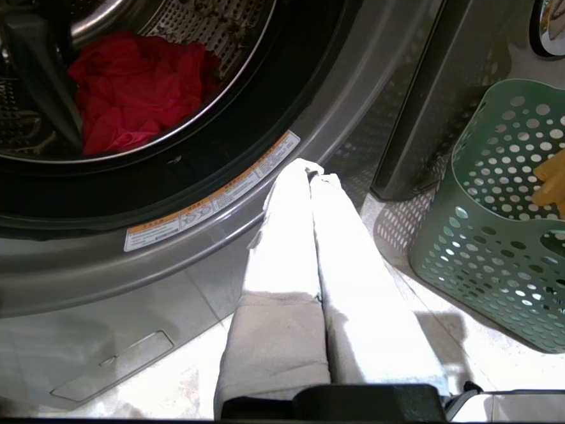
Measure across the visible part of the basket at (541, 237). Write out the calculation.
Actual size ~ 44.8 cm
Opposite edges: (535, 81), (546, 352)
Apparent size = sqrt((546 - 535)**2 + (352 - 81)**2) = 271 px
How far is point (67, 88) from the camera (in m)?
0.64
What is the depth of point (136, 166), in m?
0.48
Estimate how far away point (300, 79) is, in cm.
47.8
